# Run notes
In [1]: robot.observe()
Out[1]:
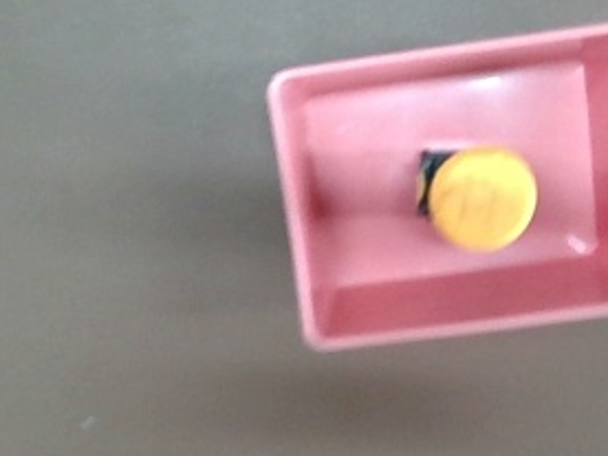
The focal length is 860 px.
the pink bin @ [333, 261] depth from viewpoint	40.2 centimetres
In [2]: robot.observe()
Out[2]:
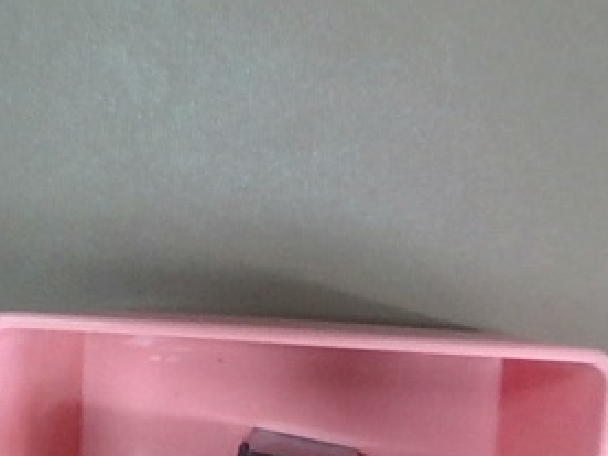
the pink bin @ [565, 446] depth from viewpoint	20.9 centimetres
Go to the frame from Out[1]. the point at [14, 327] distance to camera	41.6 centimetres
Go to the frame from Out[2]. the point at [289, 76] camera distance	25.3 centimetres
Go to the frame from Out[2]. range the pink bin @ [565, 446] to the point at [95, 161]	15.2 centimetres
